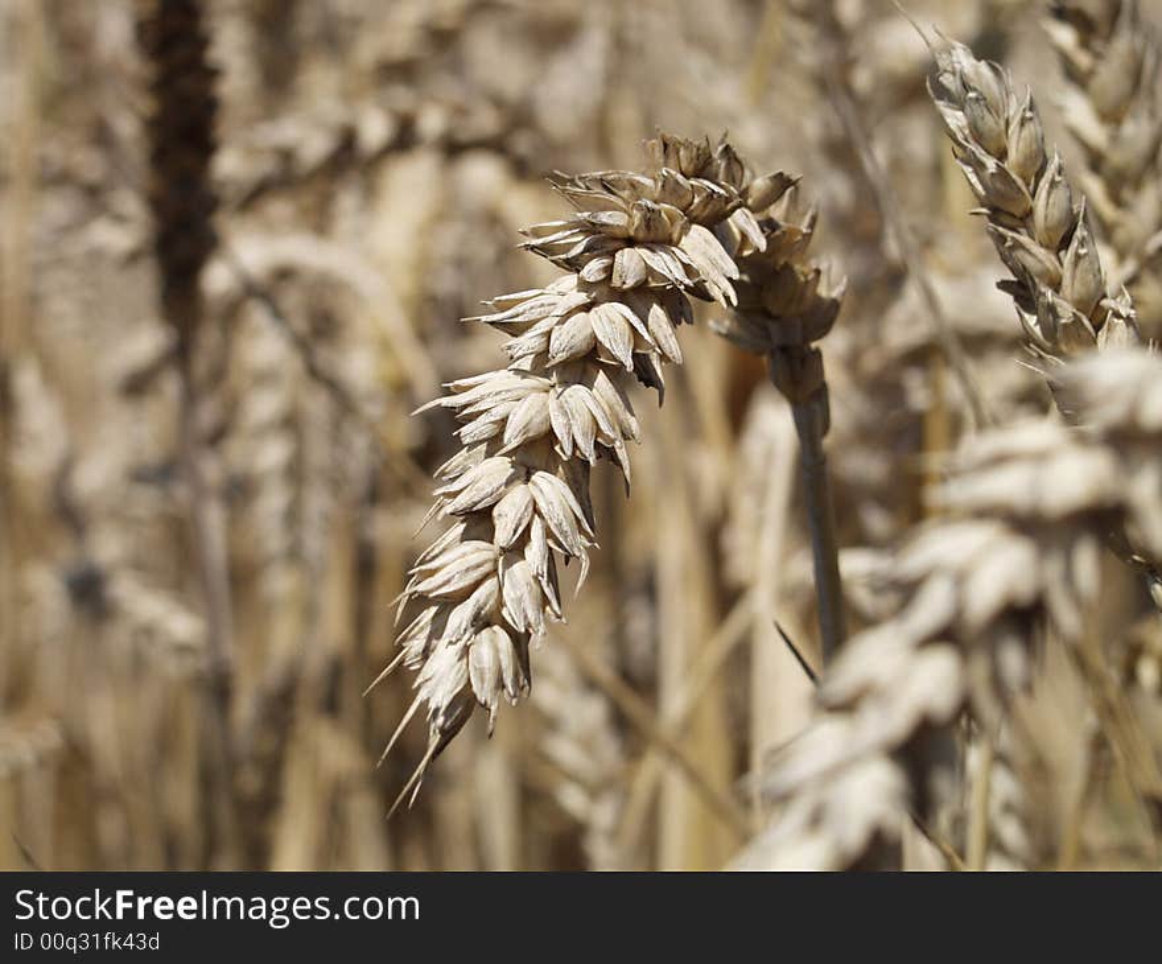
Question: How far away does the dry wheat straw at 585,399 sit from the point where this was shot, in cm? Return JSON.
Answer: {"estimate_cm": 19.7}

